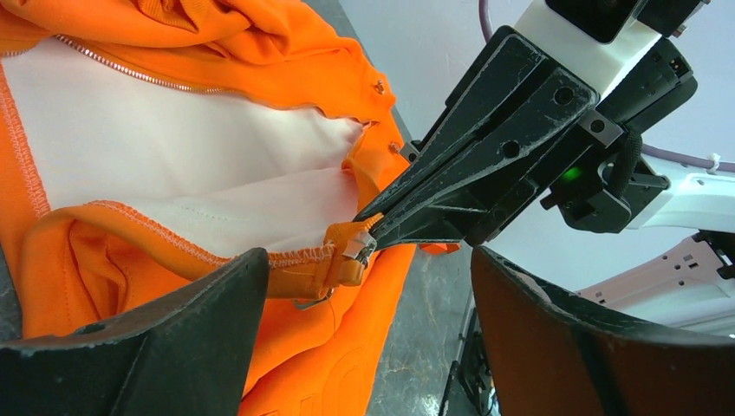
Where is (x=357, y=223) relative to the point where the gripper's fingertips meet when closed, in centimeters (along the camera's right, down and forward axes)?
(-0.5, -1.3, 0.5)

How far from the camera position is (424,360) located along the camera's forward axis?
0.455m

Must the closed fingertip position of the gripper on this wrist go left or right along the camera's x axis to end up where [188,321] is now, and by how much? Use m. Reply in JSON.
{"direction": "left", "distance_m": 0.040}

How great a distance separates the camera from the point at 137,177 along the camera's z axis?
243 millimetres

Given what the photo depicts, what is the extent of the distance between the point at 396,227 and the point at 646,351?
12.0 centimetres

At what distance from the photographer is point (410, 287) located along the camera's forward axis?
50.5 cm

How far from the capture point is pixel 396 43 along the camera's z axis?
0.790 metres

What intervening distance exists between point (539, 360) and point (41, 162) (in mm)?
253

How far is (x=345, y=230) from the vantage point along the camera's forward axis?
0.150m

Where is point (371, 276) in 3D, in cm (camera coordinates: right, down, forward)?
(-0.2, 6.5, 36.8)

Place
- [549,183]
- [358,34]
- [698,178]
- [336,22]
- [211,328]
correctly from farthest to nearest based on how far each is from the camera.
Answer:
[358,34]
[336,22]
[698,178]
[549,183]
[211,328]

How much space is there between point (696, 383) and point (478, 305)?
9.1 cm

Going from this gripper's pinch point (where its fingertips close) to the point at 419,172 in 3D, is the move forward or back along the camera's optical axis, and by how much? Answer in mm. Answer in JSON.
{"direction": "forward", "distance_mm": 21}

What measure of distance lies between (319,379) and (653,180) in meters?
0.288

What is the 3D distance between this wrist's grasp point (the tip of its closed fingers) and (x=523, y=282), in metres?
0.063

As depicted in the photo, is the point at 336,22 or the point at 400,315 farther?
the point at 336,22

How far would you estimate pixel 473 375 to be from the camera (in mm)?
534

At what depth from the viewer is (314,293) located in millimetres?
139

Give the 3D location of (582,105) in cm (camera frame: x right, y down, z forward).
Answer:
(9.3, -4.7, 16.6)

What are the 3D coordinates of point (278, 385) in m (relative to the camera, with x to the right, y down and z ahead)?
(-0.056, 0.105, 0.221)

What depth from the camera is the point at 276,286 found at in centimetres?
14.3

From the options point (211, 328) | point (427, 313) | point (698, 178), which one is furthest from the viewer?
point (427, 313)

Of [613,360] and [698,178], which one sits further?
[698,178]

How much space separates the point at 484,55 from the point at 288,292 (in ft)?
0.496

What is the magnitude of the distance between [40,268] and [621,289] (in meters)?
0.549

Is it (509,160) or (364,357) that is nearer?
(509,160)

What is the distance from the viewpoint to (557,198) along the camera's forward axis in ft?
0.933
